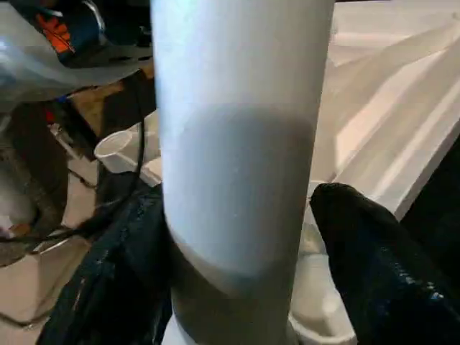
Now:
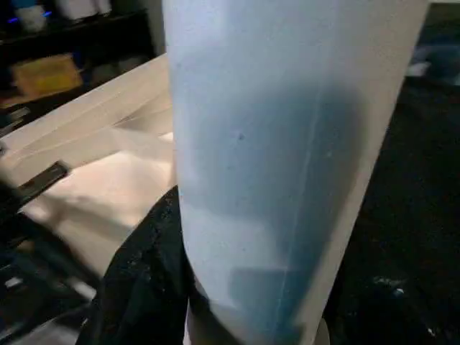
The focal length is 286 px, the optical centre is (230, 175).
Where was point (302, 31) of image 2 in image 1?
out of view
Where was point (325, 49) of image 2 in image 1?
out of view
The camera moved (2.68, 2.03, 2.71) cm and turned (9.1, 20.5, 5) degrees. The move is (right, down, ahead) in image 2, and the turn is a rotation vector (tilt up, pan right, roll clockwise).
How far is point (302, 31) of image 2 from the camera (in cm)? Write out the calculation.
Match in image 1: out of view, so can't triangulate
Depth ≈ 4.0 cm
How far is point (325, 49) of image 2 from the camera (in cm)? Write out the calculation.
Match in image 1: out of view, so can't triangulate
Depth ≈ 4.1 cm
